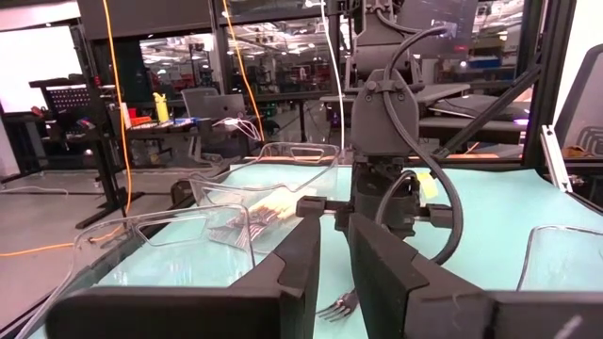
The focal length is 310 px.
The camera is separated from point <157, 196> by 302 cm.
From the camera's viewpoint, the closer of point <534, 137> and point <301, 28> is point <534, 137>.
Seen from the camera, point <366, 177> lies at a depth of 30 cm.
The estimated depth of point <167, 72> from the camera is 329 cm.
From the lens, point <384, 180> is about 30 cm away.
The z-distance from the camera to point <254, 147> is 244 cm.
